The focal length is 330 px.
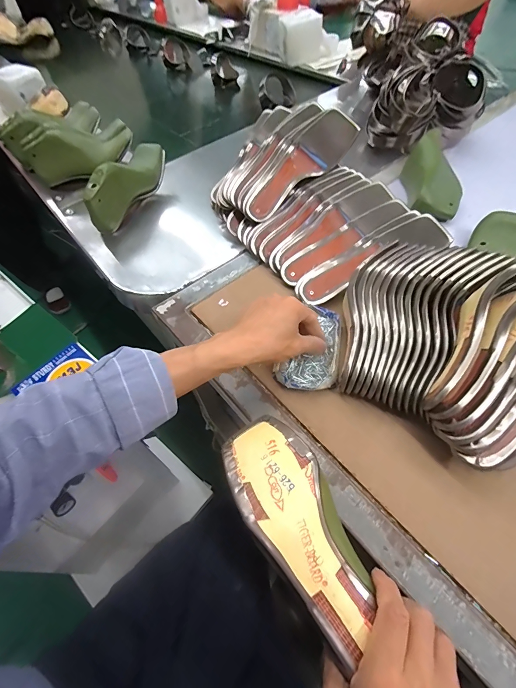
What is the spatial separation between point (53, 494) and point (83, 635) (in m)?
0.279

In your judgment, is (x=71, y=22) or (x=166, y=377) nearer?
(x=166, y=377)

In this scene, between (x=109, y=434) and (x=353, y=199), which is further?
(x=353, y=199)

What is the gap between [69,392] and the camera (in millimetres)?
278

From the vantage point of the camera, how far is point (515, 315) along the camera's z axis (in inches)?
12.91

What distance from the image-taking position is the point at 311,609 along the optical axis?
239mm

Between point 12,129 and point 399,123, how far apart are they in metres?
0.837

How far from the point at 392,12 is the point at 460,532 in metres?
1.121

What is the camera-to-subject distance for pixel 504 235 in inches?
20.22

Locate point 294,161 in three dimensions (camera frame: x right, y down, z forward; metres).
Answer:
(0.063, -0.318, 0.574)

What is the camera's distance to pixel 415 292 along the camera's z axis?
417 mm

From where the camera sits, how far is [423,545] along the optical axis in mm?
319

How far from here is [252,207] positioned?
1.824ft

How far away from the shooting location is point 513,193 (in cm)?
65.9

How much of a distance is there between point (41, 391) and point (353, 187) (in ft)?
1.767

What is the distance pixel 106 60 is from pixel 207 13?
0.564 m

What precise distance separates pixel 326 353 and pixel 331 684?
30.3 cm

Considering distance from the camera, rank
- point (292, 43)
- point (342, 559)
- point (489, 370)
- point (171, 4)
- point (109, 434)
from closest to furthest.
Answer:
point (342, 559) → point (109, 434) → point (489, 370) → point (292, 43) → point (171, 4)

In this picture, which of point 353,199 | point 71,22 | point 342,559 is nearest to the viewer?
point 342,559

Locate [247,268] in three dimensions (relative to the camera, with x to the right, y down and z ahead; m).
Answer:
(-0.017, -0.127, 0.557)

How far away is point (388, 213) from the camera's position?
0.529m

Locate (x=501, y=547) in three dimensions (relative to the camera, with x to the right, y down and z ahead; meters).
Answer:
(0.233, 0.195, 0.315)

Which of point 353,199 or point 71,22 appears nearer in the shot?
point 353,199
